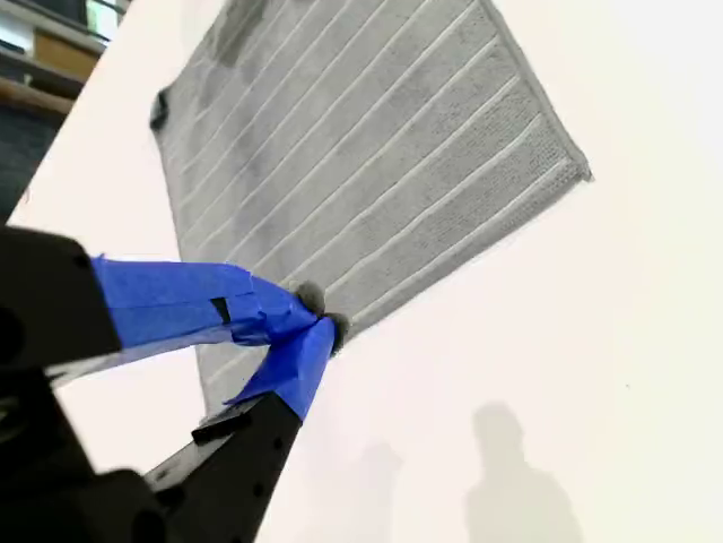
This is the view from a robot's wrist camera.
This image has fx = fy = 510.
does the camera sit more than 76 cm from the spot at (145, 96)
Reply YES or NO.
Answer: NO
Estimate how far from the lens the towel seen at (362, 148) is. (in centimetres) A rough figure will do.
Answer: In camera coordinates, the towel seen at (362, 148) has a depth of 29 cm.
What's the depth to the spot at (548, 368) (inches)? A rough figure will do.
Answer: Looking through the camera, the spot at (548, 368) is about 8 in away.
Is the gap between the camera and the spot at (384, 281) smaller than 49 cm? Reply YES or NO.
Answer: YES
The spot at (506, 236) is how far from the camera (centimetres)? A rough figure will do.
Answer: The z-distance from the camera to the spot at (506, 236) is 23 cm.
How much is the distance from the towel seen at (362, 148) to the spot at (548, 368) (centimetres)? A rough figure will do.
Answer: From the towel seen at (362, 148) to the spot at (548, 368) it is 16 cm.
